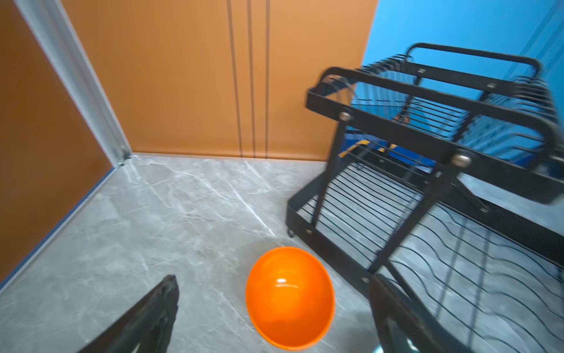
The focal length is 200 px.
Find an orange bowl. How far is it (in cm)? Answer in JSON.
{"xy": [290, 294], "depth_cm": 28.7}
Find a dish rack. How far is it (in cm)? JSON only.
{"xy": [455, 267], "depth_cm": 33.8}
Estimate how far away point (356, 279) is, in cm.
28.5
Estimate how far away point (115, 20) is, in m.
0.386
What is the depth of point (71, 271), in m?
0.311
